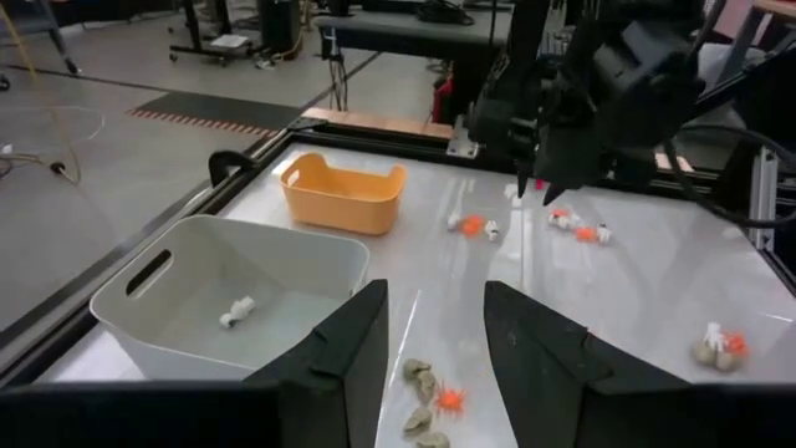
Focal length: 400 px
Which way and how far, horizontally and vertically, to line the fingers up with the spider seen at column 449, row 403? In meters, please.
Right by 0.029 metres, then down by 0.197 metres.
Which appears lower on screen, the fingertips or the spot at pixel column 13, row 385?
The spot at pixel column 13, row 385.
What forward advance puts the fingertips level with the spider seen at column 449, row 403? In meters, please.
0.168 metres.
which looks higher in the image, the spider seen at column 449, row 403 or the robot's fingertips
The robot's fingertips.
